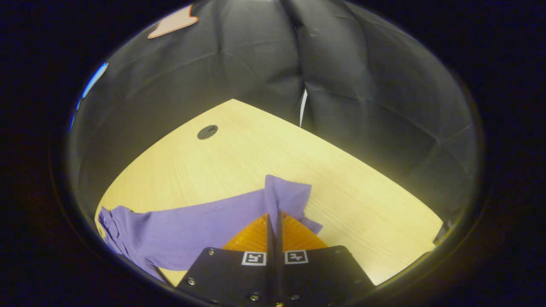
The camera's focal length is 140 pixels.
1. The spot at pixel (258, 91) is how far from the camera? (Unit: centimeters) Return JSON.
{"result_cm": 45.3}
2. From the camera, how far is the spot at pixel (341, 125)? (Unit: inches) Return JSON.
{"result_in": 18.0}
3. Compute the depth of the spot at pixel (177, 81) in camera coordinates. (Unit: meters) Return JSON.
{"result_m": 0.276}
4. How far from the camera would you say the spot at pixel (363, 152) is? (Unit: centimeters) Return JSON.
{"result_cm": 43.8}
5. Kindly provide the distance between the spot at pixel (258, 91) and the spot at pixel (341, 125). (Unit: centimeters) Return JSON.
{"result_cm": 34.0}
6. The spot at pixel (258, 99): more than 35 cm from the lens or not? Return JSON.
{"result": true}
